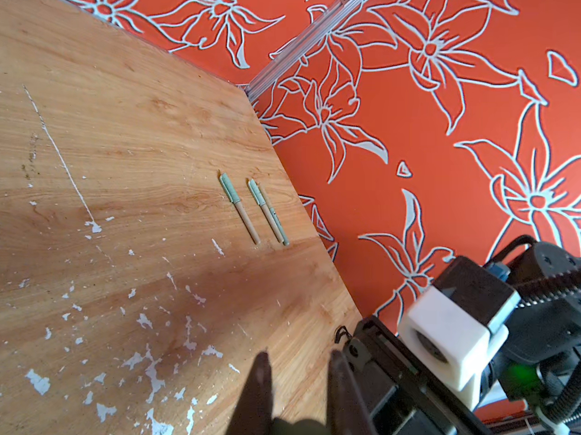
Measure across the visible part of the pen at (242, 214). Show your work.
Physical size ≈ 13.8 cm
Opposite edges: (221, 173), (257, 243)
Size in pixels = √((257 − 221)² + (243 − 173)²) = 79 px
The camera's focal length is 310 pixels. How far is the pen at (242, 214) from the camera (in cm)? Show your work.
Depth = focal length × physical size ÷ size in pixels = 310 × 13.8 ÷ 79 = 54.2 cm
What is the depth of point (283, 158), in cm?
94.4
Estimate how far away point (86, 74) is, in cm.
44.0
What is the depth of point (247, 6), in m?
0.712
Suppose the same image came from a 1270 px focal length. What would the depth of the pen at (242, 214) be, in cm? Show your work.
Depth = focal length × physical size ÷ size in pixels = 1270 × 13.8 ÷ 79 = 221.8 cm
